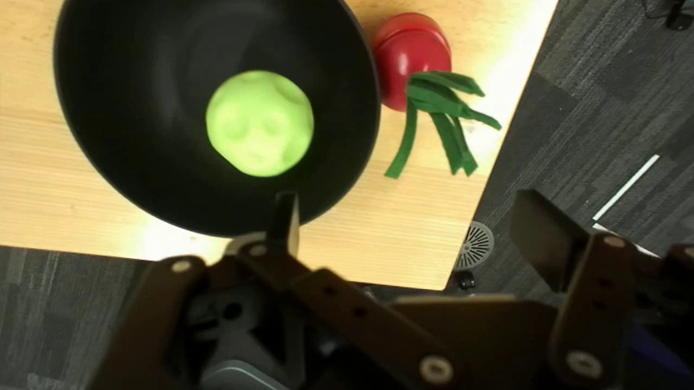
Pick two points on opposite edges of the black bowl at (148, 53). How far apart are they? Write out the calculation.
Real size ≈ 17.2 cm
Opposite edges: (66, 118), (378, 118)
Size in the image = 378 − 66 = 312 px
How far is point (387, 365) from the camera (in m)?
0.068
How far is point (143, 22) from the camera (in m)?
0.243
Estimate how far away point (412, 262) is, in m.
0.355
